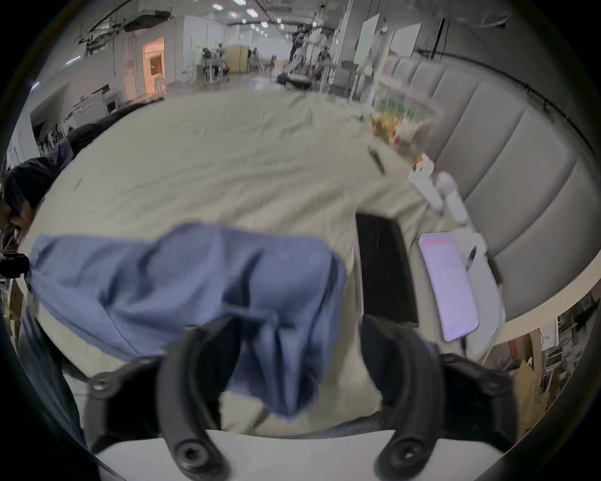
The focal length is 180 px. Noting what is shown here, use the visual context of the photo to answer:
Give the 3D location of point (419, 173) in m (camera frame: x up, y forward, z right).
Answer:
(0.148, 0.320, 0.264)

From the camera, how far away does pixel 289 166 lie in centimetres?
29.6

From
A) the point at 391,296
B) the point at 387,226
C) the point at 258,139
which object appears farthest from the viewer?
the point at 258,139

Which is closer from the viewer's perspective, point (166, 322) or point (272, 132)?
point (166, 322)

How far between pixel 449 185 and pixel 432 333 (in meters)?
0.325

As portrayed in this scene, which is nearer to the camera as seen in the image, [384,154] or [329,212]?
[329,212]

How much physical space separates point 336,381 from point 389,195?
30.5cm

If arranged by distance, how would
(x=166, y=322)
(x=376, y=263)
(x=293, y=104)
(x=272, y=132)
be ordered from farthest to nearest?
(x=293, y=104)
(x=272, y=132)
(x=376, y=263)
(x=166, y=322)

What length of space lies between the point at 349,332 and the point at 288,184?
220 mm

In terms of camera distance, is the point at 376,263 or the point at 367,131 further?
the point at 367,131

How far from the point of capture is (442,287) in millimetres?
197

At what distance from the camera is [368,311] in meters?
0.172

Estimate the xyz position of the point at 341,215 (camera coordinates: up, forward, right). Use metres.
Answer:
(0.036, 0.248, 0.057)

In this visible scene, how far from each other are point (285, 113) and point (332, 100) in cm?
44.2

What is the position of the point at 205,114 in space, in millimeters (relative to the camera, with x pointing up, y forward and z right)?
(403, 421, -304)

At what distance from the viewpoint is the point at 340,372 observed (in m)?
0.139

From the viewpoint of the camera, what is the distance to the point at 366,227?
0.234 meters

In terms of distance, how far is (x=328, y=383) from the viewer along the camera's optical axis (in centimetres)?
13.2

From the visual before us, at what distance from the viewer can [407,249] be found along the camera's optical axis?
0.762 feet

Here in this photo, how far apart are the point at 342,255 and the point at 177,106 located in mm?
907

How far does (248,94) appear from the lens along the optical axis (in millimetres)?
621

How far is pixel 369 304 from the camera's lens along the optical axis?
0.579ft

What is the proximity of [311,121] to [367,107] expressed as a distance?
1.924ft
